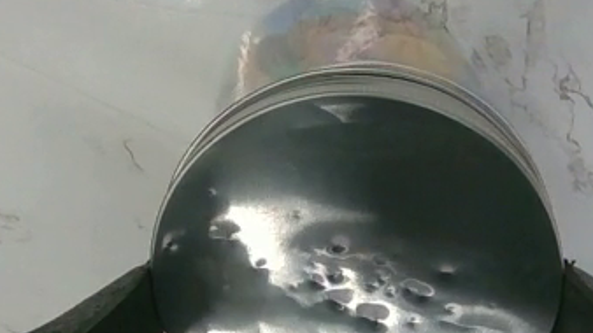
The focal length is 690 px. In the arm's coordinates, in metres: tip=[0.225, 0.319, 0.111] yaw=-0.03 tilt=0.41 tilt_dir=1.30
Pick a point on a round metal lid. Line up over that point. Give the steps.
Round metal lid: at (357, 256)
Spot straight below the gripper: (358, 288)
Offset right in the picture ≈ 0.000 m
Offset up in the picture ≈ 0.014 m
Picture right, in the arm's axes = (cos(yaw), sin(yaw)) = (cos(-0.03), sin(-0.03)) = (1.000, -0.030)
Picture up, in the arm's axes = (-sin(yaw), cos(yaw)) = (0.030, 1.000)
Move = offset right · picture right + offset up · picture up = 0.000 · (1.000, -0.030) + 0.014 · (0.030, 1.000) = (0.000, 0.014) m
Goal = tip + move = (0.225, 0.319) + (0.000, 0.014) = (0.225, 0.333) m
Length of the move = √(0.000² + 0.014²) = 0.014 m
Already lined up (within 0.02 m)? 0.014 < 0.02, so yes
